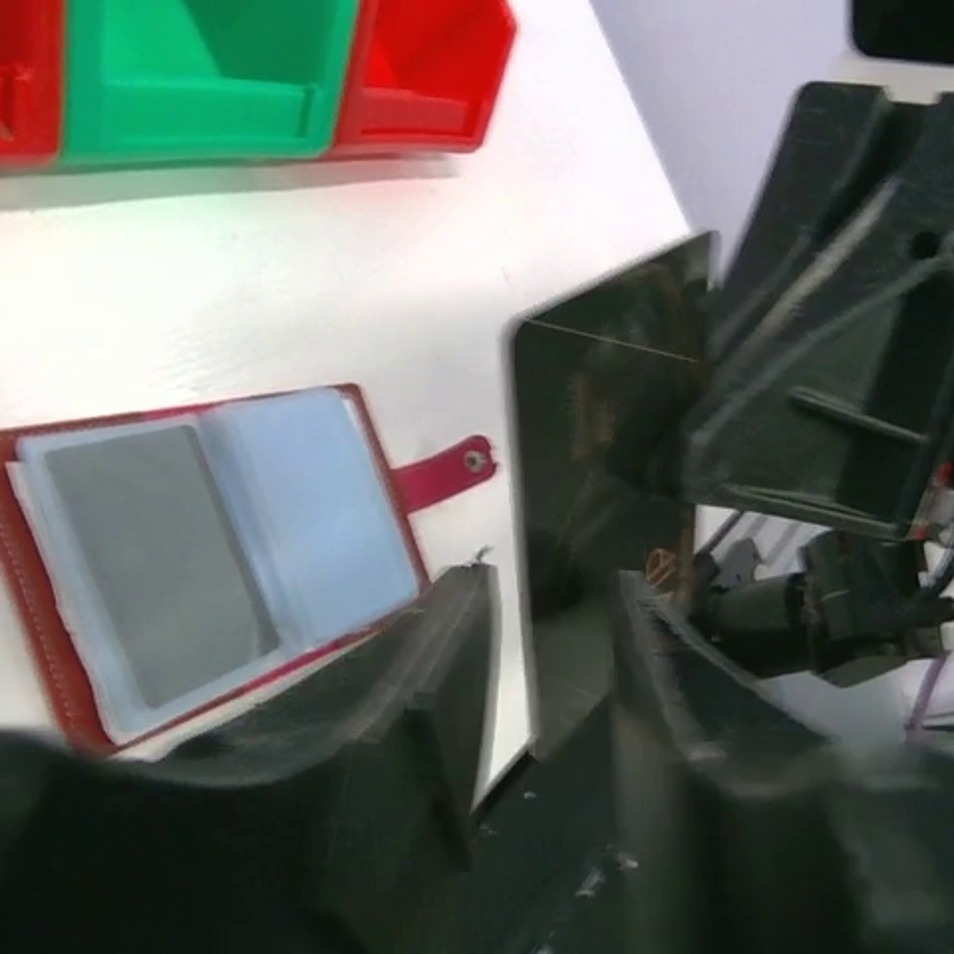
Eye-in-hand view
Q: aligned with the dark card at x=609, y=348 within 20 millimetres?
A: no
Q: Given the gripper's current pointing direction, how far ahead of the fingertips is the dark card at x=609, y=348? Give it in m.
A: 0.022 metres
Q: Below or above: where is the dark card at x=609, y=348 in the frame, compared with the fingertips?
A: above
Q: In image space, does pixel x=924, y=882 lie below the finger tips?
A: yes
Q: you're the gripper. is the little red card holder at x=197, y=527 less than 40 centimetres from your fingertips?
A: yes
